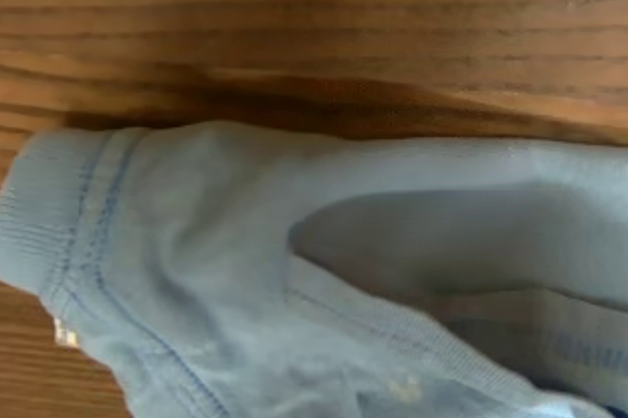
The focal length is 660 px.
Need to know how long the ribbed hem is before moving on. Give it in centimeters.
3.8 cm.
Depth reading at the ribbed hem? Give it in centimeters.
14.9 cm.
